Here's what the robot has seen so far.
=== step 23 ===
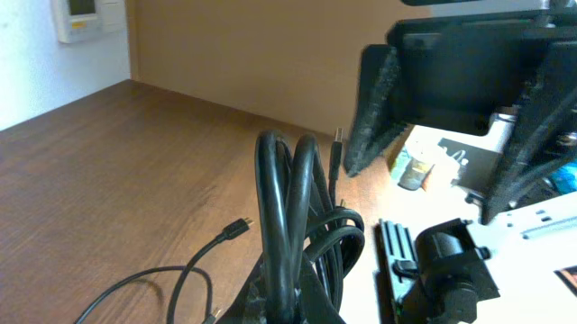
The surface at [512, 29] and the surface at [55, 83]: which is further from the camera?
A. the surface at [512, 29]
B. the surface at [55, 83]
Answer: B
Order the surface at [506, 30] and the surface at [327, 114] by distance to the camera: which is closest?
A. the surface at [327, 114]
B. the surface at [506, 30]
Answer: B
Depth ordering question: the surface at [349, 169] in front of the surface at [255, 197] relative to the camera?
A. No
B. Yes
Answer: B
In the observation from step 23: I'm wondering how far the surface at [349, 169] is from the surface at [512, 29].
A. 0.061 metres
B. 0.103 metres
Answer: B
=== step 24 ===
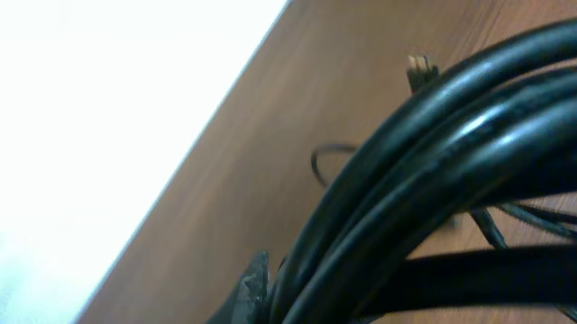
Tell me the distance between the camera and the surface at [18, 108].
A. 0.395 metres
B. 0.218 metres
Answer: A
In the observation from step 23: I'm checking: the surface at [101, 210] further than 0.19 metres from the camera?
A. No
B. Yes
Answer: B
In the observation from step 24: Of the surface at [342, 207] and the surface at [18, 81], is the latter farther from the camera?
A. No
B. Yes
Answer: B
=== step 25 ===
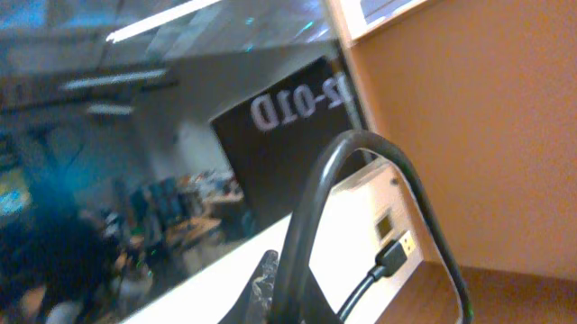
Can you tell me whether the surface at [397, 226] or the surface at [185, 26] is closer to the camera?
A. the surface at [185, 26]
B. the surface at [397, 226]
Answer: A
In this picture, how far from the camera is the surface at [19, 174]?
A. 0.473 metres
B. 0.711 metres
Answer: A
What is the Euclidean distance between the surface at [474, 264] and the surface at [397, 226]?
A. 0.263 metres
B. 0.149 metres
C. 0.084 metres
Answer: A
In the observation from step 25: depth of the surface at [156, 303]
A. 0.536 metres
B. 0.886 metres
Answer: A
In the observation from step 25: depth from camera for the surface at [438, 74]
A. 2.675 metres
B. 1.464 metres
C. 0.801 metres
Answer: C
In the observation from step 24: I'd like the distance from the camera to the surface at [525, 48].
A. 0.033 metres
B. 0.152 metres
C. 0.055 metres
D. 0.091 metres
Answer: C
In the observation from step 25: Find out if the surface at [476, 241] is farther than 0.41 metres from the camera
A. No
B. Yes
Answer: B
